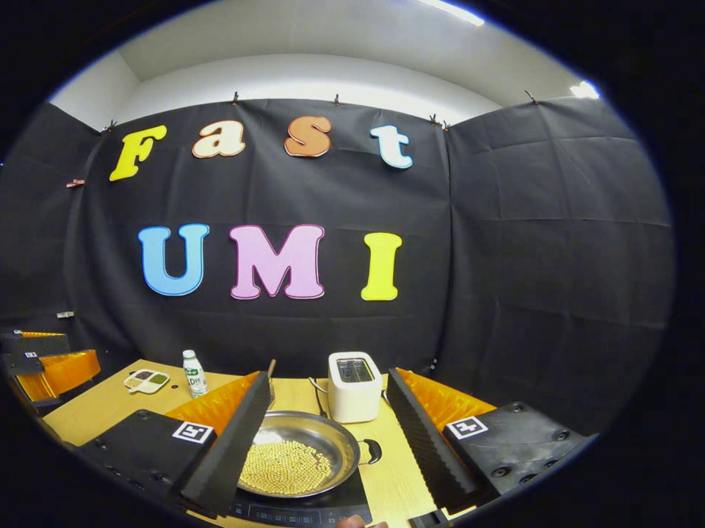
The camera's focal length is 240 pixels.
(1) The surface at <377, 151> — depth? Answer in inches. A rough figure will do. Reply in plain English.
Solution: The depth of the surface at <377, 151> is 40 inches.
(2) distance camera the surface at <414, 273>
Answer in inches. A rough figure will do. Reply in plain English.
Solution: The camera is separated from the surface at <414, 273> by 41 inches.
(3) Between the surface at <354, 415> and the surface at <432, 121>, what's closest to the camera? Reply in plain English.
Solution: Of the surface at <354, 415> and the surface at <432, 121>, the lower depth value goes to the surface at <354, 415>.
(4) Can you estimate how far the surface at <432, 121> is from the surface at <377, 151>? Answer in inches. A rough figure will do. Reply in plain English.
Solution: From the surface at <377, 151> to the surface at <432, 121> it is 21 inches.
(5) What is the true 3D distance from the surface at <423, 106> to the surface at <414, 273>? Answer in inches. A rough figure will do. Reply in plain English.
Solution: A straight line from the surface at <423, 106> to the surface at <414, 273> would be 52 inches long.
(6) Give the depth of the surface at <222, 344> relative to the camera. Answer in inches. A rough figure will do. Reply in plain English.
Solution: Looking through the camera, the surface at <222, 344> is about 33 inches away.
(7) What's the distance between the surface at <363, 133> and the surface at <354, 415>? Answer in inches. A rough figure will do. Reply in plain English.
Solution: The 3D distance between the surface at <363, 133> and the surface at <354, 415> comes to 51 inches.
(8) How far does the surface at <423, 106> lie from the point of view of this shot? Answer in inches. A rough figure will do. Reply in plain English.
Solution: The camera is separated from the surface at <423, 106> by 48 inches.
